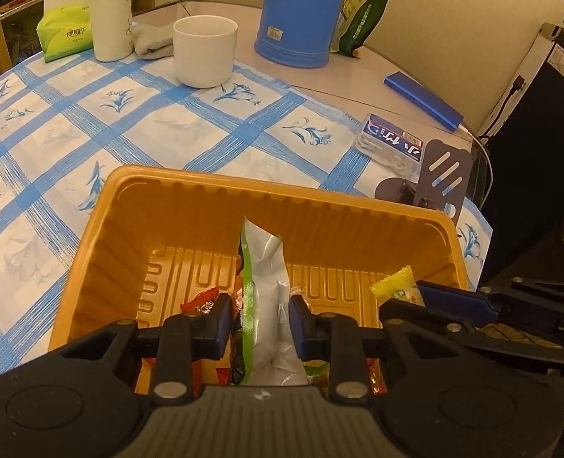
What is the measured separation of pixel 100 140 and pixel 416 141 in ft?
1.23

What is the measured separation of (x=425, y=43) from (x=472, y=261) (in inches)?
31.53

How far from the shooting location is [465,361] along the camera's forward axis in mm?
64

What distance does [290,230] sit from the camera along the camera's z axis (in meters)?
0.23

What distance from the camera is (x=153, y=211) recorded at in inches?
8.42

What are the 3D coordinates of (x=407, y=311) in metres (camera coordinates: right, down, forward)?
(0.066, 0.043, 0.147)

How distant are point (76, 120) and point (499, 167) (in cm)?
80.5

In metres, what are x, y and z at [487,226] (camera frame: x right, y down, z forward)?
(0.284, -0.002, 0.358)

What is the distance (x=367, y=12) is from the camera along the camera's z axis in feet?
1.44

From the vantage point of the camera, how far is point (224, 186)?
0.21 meters

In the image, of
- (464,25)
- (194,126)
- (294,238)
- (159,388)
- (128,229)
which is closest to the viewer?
(159,388)

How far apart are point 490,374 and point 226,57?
40.3 cm

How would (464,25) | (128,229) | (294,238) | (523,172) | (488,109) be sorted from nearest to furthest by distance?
(128,229)
(294,238)
(523,172)
(464,25)
(488,109)

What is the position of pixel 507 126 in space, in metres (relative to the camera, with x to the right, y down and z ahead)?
(0.498, -0.219, 0.516)

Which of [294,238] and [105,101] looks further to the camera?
[105,101]

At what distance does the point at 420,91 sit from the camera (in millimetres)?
479

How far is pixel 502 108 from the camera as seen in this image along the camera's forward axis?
556 millimetres

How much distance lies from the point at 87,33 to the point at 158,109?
26.4 centimetres

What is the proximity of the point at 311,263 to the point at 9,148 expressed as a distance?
0.38 metres

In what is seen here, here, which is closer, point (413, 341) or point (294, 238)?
point (413, 341)

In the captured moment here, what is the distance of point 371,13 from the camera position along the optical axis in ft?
1.44

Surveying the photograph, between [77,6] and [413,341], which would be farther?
[77,6]

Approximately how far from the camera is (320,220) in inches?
8.89
